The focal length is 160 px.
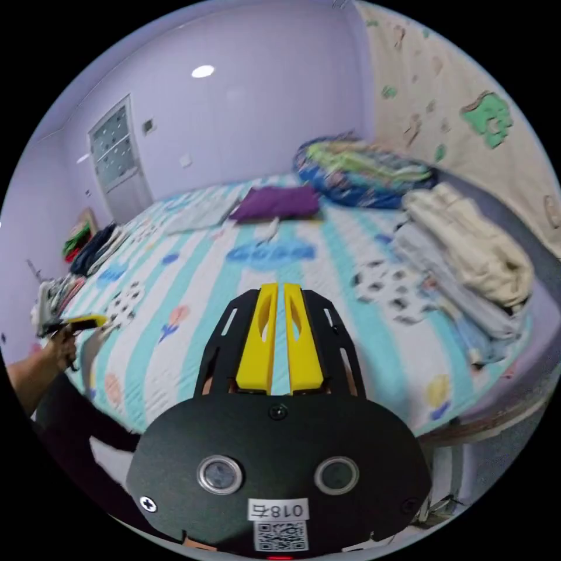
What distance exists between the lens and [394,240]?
0.302 m

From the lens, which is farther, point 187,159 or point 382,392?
point 187,159

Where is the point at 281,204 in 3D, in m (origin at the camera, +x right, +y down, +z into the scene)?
(0.003, -0.246, 0.468)

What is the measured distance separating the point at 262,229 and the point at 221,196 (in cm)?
66.1

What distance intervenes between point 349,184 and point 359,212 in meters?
0.106

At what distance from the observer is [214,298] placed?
11.25 inches

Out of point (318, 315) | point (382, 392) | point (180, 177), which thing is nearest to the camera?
point (318, 315)

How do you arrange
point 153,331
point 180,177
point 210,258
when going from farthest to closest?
point 180,177 > point 210,258 > point 153,331

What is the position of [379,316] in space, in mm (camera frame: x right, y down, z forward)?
(154, 48, 225)

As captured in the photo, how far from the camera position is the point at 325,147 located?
0.755 meters

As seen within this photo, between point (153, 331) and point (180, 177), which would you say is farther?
point (180, 177)

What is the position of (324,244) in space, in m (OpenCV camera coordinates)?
(0.107, -0.100, 0.386)

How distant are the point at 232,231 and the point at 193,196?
942 millimetres

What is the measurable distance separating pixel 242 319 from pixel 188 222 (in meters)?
0.647

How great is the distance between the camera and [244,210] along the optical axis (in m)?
0.484

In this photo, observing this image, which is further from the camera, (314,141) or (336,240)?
(314,141)

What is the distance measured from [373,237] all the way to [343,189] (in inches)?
9.05

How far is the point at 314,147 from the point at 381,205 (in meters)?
0.689

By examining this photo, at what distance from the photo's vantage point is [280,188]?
1.863 ft

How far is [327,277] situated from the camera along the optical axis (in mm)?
306

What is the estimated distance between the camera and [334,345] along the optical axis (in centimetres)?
7.3

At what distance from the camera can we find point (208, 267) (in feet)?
1.181

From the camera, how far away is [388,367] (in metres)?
0.163
